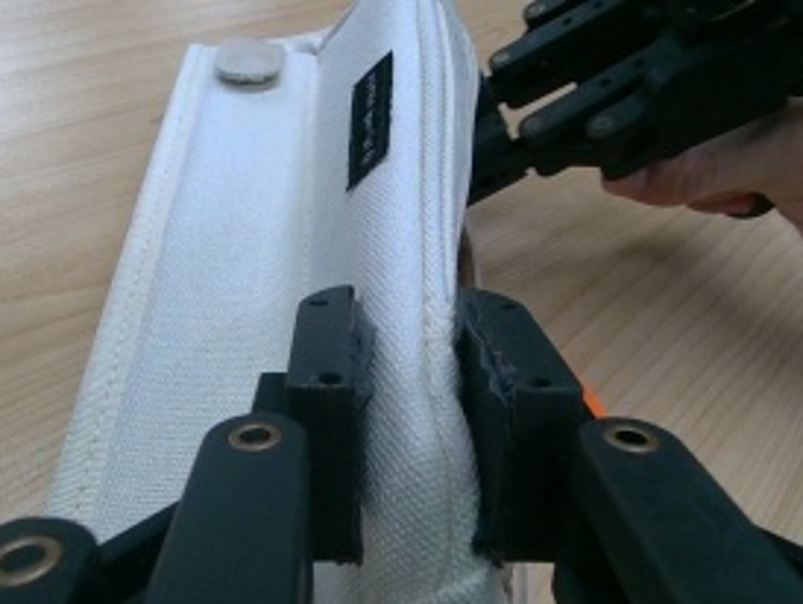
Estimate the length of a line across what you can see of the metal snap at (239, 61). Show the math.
Real span ≈ 2.6 cm
Endpoints: (215, 61), (282, 61)
Apparent span = 282 - 215 = 67 px
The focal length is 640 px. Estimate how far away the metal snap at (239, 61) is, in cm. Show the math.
Distance from the camera = focal length * real span / apparent span = 640 * 2.6 / 67 = 24.8 cm
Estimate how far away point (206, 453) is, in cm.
7.4
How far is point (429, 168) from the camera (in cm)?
14.1
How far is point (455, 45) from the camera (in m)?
0.175
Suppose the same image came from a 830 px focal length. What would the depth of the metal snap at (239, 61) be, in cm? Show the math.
Distance from the camera = focal length * real span / apparent span = 830 * 2.6 / 67 = 32.2 cm
